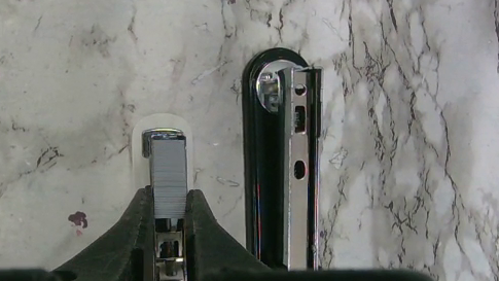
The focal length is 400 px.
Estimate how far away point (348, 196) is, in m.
0.224
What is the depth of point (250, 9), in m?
0.210
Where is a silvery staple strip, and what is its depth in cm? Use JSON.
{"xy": [166, 160], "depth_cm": 15.3}
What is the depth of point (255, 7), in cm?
21.1
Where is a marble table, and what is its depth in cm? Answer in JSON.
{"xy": [13, 51], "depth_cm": 19.0}
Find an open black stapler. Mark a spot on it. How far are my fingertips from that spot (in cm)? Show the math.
Where the fingertips would meet: pixel (175, 200), depth ≈ 14.9 cm
Open black stapler: pixel (285, 175), depth ≈ 18.9 cm
Forward = object depth - fingertip depth = 18.9 - 14.9 = 4.0 cm
Right of the fingertips ≈ 5.0 cm
Down from the fingertips ≈ -0.6 cm
Straight-line distance = √(forward² + right² + down²) = √(4.0² + 5.0² + (-0.6)²) = 6.4 cm
